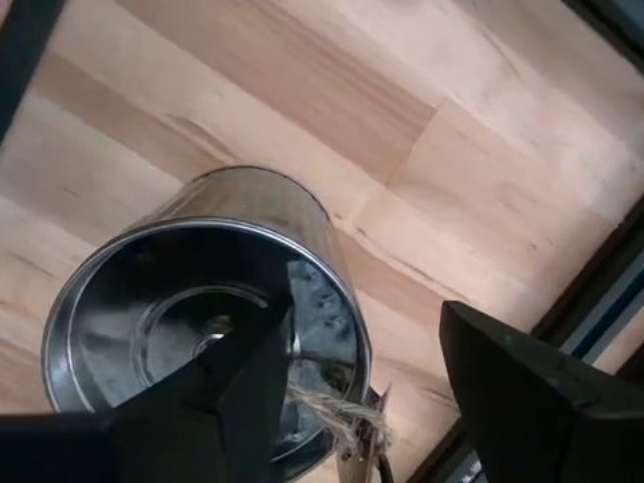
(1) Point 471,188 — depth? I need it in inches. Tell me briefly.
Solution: Around 6.9 inches.
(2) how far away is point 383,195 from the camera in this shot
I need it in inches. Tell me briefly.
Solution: Maybe 6.8 inches.
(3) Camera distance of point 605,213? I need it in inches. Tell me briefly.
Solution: The camera is 7.1 inches from point 605,213.
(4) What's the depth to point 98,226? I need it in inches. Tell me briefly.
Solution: 6.6 inches from the camera.
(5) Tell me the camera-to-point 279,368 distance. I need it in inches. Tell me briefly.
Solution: Its depth is about 3.6 inches.
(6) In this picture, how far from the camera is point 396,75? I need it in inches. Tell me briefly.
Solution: Its depth is about 6.3 inches.
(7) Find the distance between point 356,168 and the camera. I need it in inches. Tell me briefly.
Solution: I'd say 6.6 inches.
